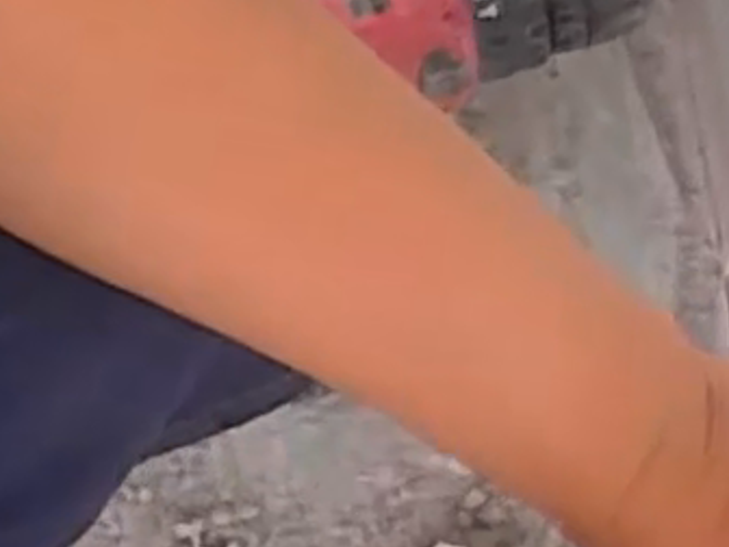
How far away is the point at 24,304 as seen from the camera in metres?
0.34

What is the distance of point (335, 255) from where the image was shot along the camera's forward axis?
0.29m

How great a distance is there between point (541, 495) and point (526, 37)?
25.2cm

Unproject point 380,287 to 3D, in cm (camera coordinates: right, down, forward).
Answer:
(0.4, 0.3, 29.4)

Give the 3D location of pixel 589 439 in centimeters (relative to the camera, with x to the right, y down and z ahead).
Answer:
(5.3, 3.8, 32.8)

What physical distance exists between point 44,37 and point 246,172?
0.149 ft

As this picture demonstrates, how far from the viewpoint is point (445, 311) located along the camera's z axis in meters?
0.30

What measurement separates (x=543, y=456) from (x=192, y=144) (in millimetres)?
122

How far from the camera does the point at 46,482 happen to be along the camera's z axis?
1.210 ft

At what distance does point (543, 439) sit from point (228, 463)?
0.39m

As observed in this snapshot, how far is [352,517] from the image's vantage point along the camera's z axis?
694 mm

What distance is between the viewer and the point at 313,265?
0.29 m

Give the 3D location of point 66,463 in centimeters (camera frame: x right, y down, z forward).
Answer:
(-7.6, 4.8, 36.7)

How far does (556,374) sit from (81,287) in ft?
0.38

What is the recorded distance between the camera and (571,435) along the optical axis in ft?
1.07

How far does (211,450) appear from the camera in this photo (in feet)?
2.32

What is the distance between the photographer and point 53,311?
0.34m
